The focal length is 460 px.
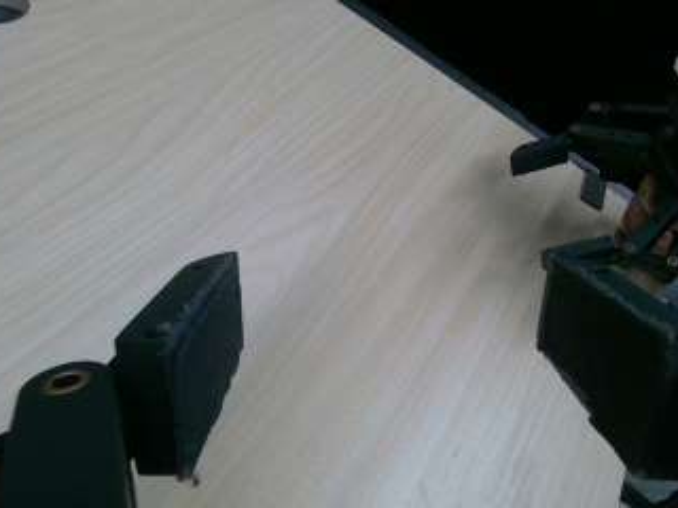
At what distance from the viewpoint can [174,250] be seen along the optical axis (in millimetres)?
260

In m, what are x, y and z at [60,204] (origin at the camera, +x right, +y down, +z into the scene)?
(-0.154, -0.028, 0.256)

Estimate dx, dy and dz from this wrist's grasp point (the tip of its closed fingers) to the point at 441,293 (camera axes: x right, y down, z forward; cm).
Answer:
(5.3, 1.9, 18.2)

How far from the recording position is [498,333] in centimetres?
28.9

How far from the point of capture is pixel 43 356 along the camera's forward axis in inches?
8.38

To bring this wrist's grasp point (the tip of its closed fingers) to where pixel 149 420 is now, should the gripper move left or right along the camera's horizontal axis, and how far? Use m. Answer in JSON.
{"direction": "left", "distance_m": 0.041}

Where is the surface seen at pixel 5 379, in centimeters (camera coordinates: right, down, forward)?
(-14.7, 5.5, 20.4)

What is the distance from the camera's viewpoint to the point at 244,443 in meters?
0.22

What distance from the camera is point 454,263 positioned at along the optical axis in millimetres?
310

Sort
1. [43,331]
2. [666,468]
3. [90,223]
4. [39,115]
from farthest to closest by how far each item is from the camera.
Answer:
[39,115], [90,223], [43,331], [666,468]

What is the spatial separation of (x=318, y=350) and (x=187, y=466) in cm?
18.1

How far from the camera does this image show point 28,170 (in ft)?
0.86

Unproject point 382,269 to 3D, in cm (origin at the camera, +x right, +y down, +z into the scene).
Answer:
(2.8, 1.0, 29.1)

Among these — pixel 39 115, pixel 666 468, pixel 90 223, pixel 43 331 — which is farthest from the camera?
pixel 39 115

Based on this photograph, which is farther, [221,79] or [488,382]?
[221,79]

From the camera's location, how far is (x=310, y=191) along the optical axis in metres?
0.31

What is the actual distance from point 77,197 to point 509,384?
0.27 m

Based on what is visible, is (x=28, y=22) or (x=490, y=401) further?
(x=28, y=22)

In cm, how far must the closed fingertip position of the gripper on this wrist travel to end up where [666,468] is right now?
6.3

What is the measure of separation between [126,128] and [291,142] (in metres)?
0.11

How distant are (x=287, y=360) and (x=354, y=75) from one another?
261 mm

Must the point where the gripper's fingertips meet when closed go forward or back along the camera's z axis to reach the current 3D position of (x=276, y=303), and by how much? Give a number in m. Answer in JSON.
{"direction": "forward", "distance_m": 0.146}

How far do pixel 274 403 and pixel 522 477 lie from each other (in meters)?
0.14

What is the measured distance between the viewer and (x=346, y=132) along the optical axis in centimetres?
35.1

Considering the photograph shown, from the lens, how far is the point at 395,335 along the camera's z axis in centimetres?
26.8

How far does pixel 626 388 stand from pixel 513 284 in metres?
0.25

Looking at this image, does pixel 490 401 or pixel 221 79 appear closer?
pixel 490 401
